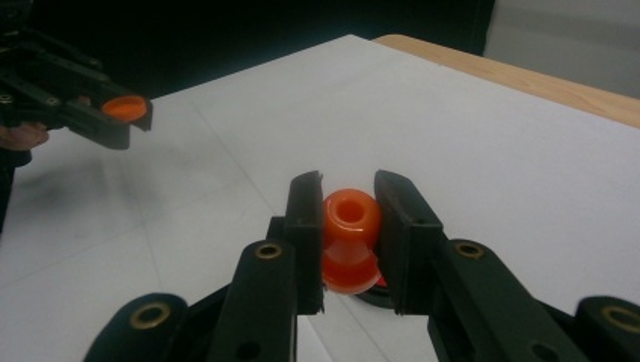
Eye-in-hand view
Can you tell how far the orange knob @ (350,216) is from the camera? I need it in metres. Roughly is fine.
0.08 m
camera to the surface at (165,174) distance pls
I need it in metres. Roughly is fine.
0.31 m
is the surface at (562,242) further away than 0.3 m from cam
no
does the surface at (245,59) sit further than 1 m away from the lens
no
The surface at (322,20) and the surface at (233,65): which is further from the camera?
the surface at (322,20)
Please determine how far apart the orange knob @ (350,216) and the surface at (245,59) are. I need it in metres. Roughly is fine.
0.57 m
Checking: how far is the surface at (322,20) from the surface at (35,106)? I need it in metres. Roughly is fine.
0.58 m
